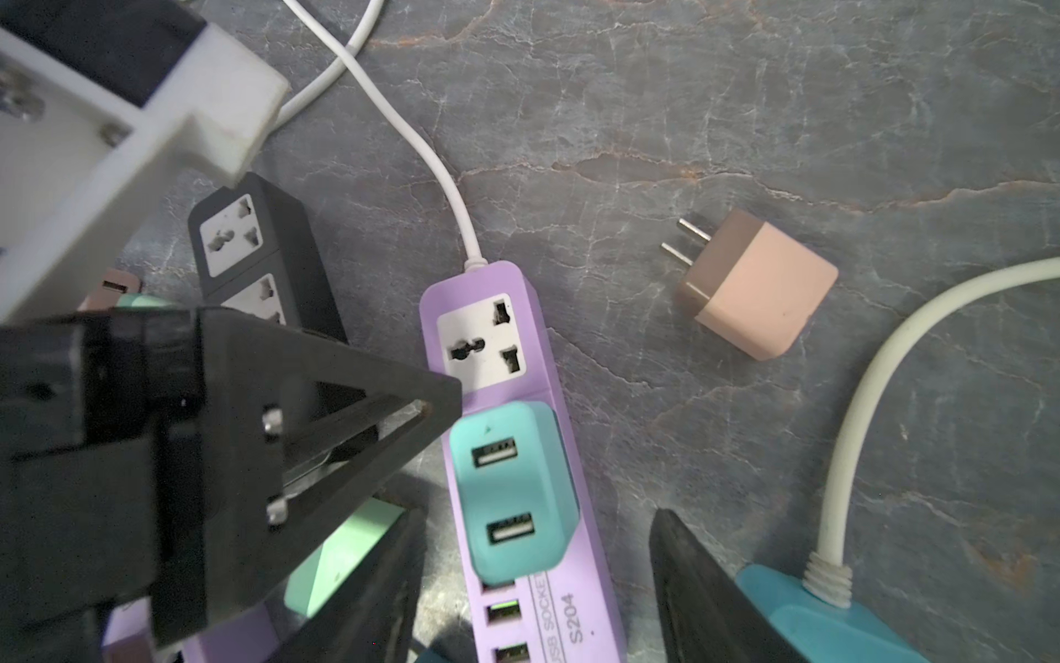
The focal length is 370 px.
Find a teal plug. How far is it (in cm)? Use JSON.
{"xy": [505, 443], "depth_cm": 10.3}
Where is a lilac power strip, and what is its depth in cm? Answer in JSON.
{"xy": [568, 627], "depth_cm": 12.7}
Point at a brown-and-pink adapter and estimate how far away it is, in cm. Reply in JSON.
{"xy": [756, 284], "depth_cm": 14.4}
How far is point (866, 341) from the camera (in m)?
0.155
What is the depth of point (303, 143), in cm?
24.4
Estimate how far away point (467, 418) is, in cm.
10.5
